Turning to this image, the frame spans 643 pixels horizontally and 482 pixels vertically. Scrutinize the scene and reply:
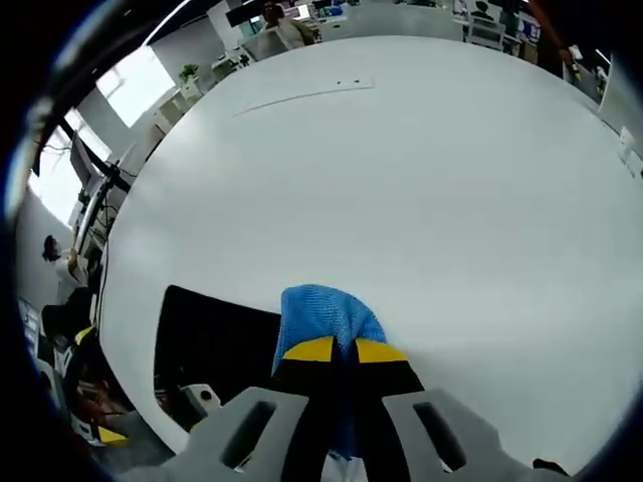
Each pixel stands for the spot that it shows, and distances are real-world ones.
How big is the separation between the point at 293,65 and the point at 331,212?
571 mm

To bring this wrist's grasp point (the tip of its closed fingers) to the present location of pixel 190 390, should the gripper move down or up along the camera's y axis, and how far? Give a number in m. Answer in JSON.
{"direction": "down", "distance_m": 0.081}

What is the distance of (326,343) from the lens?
0.312 feet

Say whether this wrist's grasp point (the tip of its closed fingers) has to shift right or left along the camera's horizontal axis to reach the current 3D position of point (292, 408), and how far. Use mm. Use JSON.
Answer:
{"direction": "left", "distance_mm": 24}

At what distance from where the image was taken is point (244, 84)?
0.467 meters

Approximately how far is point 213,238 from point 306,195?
11.2cm

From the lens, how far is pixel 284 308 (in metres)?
0.120

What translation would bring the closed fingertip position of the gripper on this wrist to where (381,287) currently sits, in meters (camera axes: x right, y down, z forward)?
(0.023, -0.025, 0.015)

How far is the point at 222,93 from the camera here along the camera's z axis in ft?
1.631

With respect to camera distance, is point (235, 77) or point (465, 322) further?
point (235, 77)

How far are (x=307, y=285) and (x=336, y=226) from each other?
0.215ft

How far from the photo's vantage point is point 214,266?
0.608ft

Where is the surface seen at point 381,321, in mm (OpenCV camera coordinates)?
(33, 52, 132)

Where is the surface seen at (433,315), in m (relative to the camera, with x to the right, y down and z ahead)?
(0.069, 0.049, 0.126)

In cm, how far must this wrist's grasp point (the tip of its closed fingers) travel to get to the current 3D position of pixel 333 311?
2.9

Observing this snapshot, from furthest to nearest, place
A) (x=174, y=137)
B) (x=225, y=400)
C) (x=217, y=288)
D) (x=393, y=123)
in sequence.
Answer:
(x=174, y=137), (x=393, y=123), (x=217, y=288), (x=225, y=400)

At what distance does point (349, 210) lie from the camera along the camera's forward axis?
0.177m

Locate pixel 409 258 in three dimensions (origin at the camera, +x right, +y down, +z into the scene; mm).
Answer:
(57, 11, 147)

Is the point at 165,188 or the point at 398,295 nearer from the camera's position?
the point at 398,295

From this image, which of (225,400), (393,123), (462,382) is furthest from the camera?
(393,123)

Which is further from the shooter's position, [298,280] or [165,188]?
[165,188]

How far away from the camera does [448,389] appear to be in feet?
0.329

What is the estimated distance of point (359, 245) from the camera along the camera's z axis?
0.161 metres

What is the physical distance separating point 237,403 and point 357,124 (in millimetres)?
280

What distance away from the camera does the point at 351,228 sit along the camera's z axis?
0.169 meters

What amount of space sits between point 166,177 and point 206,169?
0.503ft

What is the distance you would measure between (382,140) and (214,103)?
0.569 meters
